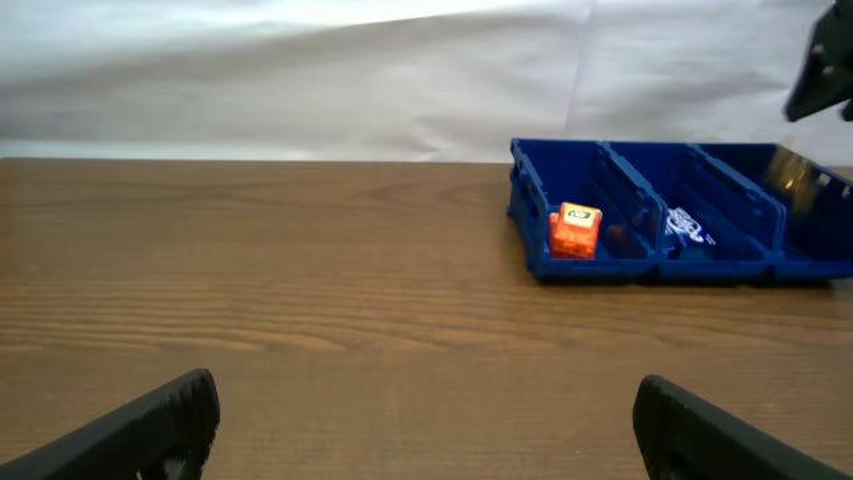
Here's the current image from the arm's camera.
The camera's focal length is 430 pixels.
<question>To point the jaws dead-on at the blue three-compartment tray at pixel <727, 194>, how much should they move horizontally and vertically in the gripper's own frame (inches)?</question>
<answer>Right: 10.7 inches, then down: 2.6 inches</answer>
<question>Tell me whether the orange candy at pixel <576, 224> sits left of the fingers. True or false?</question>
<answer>False</answer>
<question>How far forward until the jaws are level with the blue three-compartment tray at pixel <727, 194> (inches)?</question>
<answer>Approx. 12.9 inches</answer>
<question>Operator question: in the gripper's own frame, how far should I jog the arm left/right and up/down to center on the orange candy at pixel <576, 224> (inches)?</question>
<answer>Right: 4.9 inches, then down: 3.4 inches</answer>
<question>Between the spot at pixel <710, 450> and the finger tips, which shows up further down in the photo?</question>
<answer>The spot at pixel <710, 450></answer>
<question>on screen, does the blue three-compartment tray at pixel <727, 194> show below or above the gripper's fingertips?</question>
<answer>Above</answer>
